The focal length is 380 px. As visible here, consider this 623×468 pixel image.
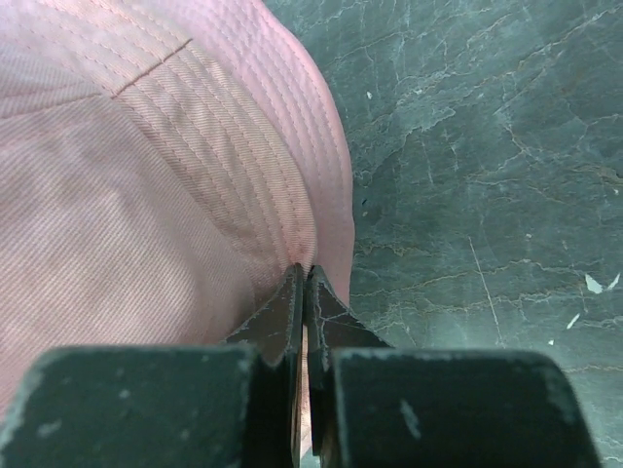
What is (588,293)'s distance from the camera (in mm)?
156

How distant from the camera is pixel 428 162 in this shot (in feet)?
0.69

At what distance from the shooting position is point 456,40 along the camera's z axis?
0.20 metres

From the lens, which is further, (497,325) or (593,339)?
(497,325)

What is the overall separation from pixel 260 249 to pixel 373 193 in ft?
0.38

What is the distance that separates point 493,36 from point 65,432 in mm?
222

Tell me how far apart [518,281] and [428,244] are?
0.160 feet

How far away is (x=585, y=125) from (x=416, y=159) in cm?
8.0

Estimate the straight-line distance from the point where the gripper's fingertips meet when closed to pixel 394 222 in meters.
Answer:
0.09

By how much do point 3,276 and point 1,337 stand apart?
0.61 inches

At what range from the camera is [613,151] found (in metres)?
0.15

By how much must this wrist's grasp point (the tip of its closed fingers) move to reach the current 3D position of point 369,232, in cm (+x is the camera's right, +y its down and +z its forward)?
(3.8, -1.8, 8.8)

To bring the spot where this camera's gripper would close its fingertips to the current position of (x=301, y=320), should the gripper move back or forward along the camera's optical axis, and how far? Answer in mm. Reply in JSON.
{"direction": "back", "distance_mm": 53}

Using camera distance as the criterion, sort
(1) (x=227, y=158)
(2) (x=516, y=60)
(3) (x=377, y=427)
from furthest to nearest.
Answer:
(2) (x=516, y=60), (1) (x=227, y=158), (3) (x=377, y=427)

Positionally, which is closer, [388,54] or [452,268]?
[452,268]

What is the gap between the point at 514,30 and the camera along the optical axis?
0.587ft

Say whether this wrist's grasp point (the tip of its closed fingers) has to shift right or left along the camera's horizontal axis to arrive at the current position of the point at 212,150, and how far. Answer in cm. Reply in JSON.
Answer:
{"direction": "left", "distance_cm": 3.2}

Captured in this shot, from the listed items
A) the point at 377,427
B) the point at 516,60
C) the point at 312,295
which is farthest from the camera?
the point at 516,60

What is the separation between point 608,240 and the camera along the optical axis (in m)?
0.15

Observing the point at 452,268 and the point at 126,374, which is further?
the point at 452,268

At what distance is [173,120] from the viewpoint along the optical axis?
12.8 cm

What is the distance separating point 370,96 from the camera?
23.9 centimetres

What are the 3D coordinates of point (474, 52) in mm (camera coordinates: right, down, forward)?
(83, -93, 192)

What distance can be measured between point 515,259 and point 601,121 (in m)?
0.07

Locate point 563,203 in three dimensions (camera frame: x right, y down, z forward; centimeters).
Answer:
(10.9, -1.4, 16.3)

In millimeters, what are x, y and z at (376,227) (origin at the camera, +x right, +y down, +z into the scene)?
(40, -5, 234)

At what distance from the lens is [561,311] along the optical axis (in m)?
0.16
